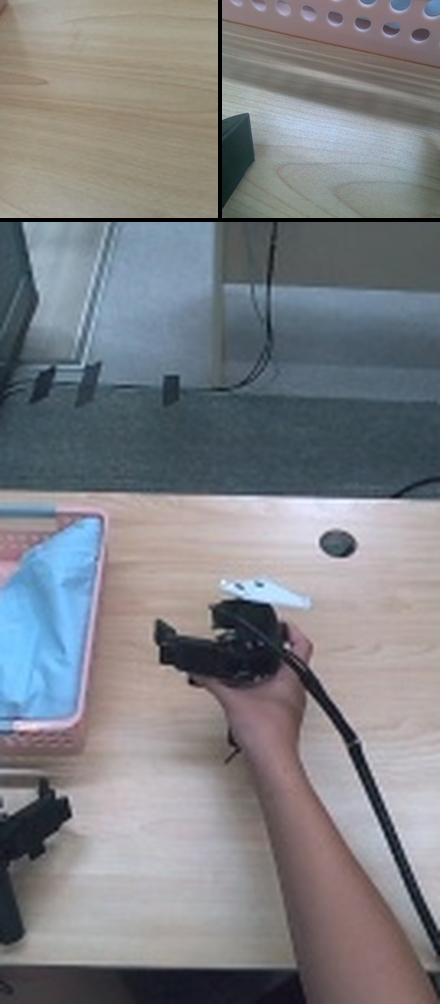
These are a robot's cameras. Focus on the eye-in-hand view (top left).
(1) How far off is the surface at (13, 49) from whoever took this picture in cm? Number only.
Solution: 25.2
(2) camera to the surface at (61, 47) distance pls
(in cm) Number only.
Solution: 24.5
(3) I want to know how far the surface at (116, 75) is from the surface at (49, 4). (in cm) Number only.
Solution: 7.8
